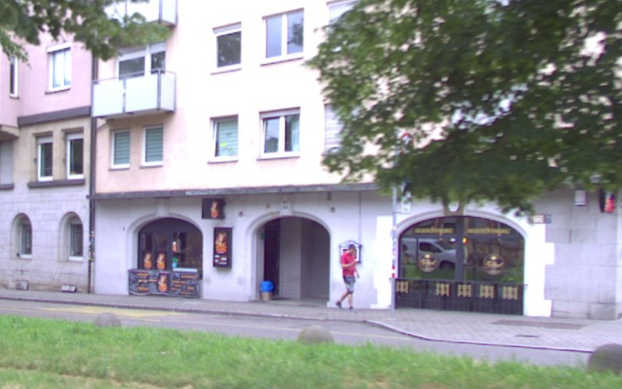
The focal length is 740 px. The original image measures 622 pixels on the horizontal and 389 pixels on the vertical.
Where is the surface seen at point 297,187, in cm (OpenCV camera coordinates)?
(-43, -19, 2069)

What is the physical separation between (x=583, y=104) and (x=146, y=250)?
21.0 metres

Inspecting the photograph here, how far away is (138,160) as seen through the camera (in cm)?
2472

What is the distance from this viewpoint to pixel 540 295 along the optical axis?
17909 mm

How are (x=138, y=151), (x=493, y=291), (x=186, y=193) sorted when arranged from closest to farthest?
(x=493, y=291)
(x=186, y=193)
(x=138, y=151)

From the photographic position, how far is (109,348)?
323 inches

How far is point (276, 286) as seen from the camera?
23.3 meters

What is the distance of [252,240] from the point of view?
73.2ft

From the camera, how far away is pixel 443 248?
2347cm

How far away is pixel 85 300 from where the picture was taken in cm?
2219

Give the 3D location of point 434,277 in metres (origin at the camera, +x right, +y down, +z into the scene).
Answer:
(3.65, 2.49, 23.56)

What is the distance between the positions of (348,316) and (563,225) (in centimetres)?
511

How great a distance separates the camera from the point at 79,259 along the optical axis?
26.6m

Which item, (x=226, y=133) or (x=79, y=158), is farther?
(x=79, y=158)

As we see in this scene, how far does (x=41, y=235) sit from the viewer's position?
89.8ft

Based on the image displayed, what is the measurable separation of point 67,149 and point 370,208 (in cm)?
1294

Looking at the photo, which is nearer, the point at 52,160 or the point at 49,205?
the point at 49,205

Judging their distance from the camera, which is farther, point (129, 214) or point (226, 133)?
point (129, 214)

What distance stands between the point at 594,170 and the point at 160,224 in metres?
20.6

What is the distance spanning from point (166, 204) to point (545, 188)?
18.9 m

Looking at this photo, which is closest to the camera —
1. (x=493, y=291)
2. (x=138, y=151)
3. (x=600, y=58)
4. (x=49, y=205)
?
(x=600, y=58)

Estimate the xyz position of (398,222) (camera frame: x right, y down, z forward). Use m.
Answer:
(2.18, 0.72, 19.76)

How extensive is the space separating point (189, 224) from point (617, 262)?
12393 millimetres
